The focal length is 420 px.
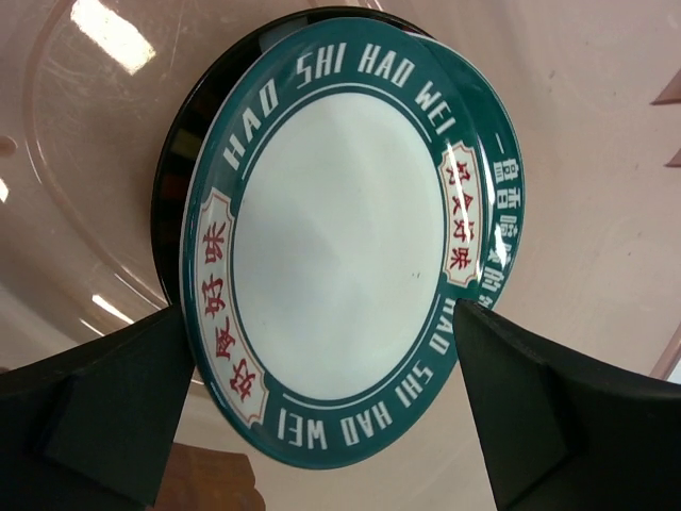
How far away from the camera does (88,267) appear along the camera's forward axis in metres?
0.22

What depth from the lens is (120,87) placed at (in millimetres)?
209

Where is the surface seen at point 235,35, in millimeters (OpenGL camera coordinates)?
(-60, 125, -228)

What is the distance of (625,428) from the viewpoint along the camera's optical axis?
0.197 ft

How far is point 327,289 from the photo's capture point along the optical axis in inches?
8.26

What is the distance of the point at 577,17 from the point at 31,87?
0.40 m

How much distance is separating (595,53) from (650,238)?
0.26m

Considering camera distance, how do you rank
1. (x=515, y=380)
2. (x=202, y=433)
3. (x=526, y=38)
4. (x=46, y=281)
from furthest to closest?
(x=526, y=38) > (x=202, y=433) > (x=46, y=281) > (x=515, y=380)

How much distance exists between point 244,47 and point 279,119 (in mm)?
55

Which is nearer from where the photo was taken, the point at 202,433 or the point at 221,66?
the point at 221,66

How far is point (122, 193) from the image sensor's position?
0.22 meters

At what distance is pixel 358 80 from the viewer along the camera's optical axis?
0.581ft

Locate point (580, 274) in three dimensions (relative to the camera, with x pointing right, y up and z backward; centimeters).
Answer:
(25.8, -1.4, -44.8)

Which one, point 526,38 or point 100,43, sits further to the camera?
point 526,38

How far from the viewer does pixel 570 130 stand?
0.38m

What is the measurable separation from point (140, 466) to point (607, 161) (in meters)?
0.48

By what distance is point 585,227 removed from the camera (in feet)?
1.42

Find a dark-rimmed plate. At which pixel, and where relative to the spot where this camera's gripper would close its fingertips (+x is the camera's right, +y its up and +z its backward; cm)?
(172, 181), offset (-7.1, 5.3, -3.8)
